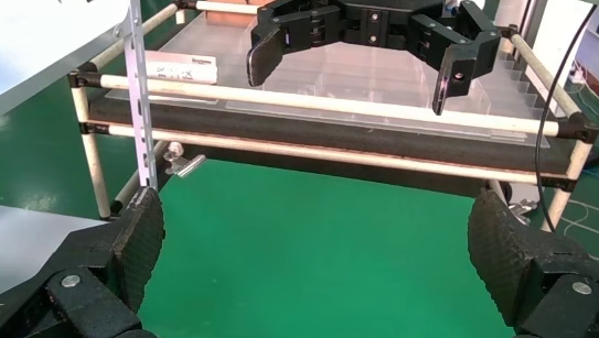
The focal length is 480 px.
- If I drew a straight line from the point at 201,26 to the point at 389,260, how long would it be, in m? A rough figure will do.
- 1.02 m
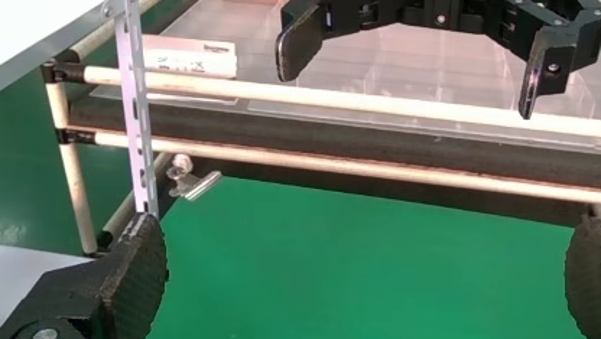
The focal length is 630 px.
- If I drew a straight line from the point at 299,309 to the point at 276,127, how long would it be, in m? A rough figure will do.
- 0.45 m
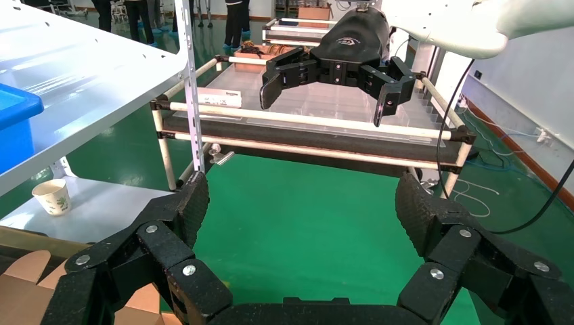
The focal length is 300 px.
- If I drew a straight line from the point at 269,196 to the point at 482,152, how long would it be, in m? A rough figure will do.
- 2.42 m
